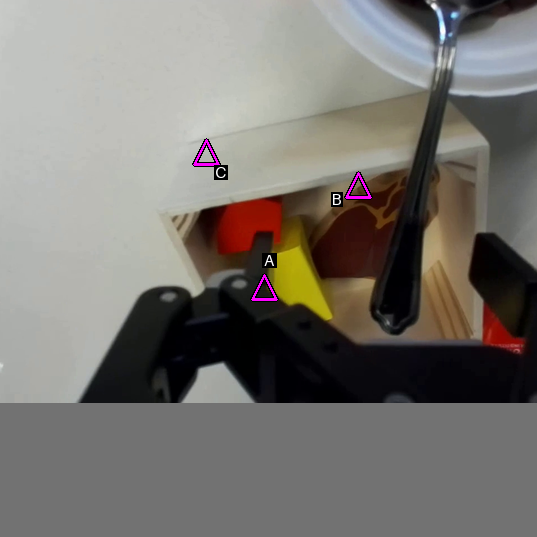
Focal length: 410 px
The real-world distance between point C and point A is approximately 108 millimetres.
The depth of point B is 229 millimetres.
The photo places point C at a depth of 208 millimetres.
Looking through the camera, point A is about 117 millimetres away.
